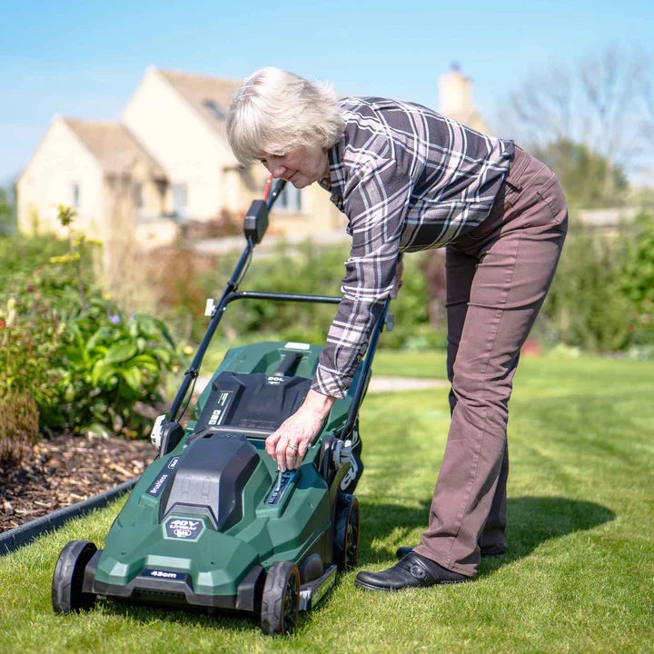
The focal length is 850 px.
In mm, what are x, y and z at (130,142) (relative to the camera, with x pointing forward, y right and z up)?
(29266, -6746, 6341)

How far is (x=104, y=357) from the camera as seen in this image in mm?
4539

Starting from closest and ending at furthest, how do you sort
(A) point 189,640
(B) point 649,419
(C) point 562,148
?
1. (A) point 189,640
2. (B) point 649,419
3. (C) point 562,148

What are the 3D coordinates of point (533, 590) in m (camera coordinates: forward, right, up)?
(2.78, 0.67, -0.86)

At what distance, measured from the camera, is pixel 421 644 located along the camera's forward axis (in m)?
2.31

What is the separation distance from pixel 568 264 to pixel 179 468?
41.7 ft

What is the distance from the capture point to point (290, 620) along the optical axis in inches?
91.5

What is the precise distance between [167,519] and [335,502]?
677 mm

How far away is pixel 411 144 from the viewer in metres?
2.53

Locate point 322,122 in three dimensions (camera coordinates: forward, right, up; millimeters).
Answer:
(2393, -14, 574)

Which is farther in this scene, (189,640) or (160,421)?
(160,421)

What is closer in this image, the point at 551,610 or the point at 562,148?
the point at 551,610

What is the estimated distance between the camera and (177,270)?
13.5 metres

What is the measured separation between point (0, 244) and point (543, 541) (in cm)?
671

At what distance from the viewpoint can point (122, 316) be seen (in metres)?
5.17

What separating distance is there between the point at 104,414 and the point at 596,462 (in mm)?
2929

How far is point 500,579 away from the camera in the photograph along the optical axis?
2900 mm

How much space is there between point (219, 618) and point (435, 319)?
14.1m

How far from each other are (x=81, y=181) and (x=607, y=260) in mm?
19159

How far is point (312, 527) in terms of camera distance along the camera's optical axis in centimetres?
251

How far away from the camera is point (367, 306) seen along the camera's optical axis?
2.47 metres

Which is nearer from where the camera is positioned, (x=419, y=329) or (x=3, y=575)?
(x=3, y=575)

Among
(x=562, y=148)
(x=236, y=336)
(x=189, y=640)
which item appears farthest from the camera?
(x=562, y=148)
